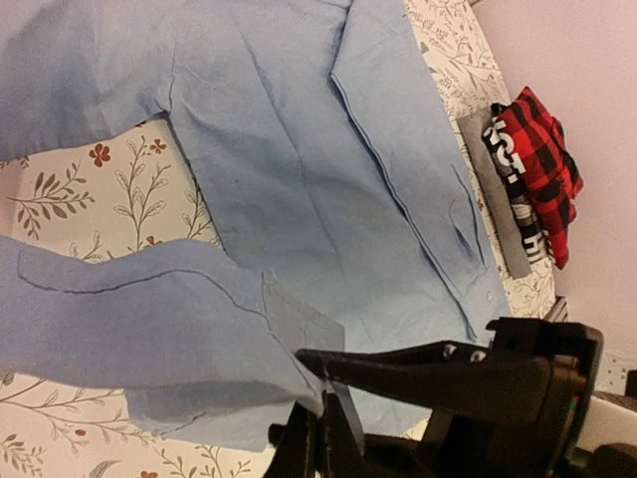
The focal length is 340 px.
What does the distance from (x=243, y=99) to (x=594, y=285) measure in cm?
77.3

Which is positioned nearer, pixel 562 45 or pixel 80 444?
pixel 80 444

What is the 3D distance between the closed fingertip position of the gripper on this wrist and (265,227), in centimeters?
19.1

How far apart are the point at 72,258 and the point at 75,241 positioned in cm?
1.2

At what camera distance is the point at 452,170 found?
0.413 m

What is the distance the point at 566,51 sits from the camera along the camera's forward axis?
0.491 metres

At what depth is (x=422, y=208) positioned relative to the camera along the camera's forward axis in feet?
1.216

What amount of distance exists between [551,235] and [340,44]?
39.6 cm

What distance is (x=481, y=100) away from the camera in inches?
20.01

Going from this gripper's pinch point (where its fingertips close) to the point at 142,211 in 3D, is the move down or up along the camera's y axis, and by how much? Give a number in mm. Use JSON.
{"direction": "up", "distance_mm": 68}

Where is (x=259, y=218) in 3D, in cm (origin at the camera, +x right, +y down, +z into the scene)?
(-4.5, -1.3, 26.9)

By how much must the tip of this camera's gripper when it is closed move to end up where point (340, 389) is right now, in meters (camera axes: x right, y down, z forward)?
(0.008, -0.003, 0.005)

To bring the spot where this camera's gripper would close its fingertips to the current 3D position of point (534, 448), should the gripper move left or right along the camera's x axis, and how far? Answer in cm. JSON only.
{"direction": "right", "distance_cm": 7.0}

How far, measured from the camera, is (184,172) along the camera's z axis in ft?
0.804

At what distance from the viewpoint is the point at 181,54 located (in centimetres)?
24.9

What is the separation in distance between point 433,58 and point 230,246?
1.369ft

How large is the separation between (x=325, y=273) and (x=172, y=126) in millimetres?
178

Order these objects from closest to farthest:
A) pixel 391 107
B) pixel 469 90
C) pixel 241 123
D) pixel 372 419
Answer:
pixel 241 123
pixel 372 419
pixel 391 107
pixel 469 90

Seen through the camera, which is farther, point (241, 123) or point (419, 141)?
point (419, 141)

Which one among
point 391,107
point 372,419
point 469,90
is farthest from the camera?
point 469,90

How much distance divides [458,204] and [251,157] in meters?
0.274

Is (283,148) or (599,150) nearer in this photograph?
(283,148)

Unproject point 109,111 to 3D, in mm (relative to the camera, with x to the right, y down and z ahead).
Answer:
(-154, -93, 211)

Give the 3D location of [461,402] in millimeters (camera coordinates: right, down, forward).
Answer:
(43, 49, 85)

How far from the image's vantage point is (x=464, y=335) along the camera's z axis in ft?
1.240

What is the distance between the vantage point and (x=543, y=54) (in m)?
0.533

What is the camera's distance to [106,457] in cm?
18.0
